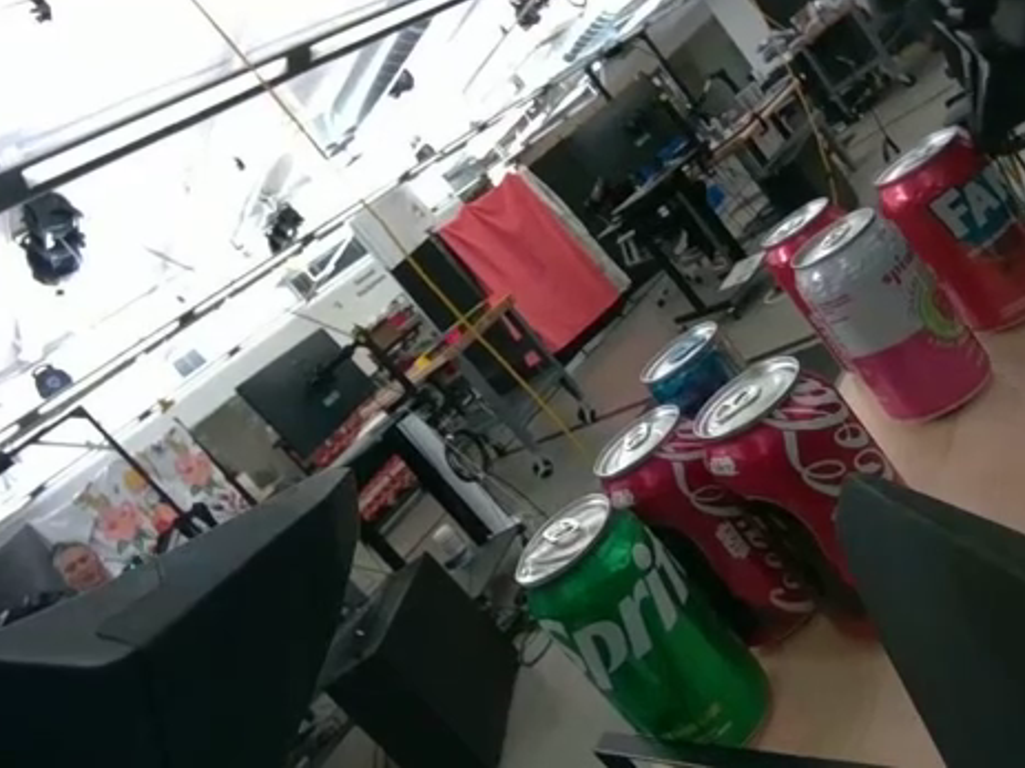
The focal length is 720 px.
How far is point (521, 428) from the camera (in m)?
4.379
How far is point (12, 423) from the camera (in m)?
3.769
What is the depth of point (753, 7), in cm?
492.5
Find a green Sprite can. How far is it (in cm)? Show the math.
Position in the image: (669, 665)
Edge pixels: (594, 680), (692, 591)
Apparent span = √((692 - 594)² + (680 - 591)²) = 132 px
True span ≈ 5.7 cm
Distance from the camera = focal length × true span / apparent span = 720 × 5.7 / 132 = 31.1 cm
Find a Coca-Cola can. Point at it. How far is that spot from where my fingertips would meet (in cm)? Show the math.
Where the fingertips would meet: pixel (602, 501), depth ≈ 11.0 cm
Coca-Cola can: pixel (649, 468), depth ≈ 33.9 cm
Ahead = object depth - fingertip depth = 33.9 - 11.0 = 22.9 cm
Right of the fingertips ≈ 4.4 cm
Down from the fingertips ≈ 2.4 cm
Distance = √(ahead² + right² + down²) = √(22.9² + 4.4² + 2.4²) = 23.4 cm
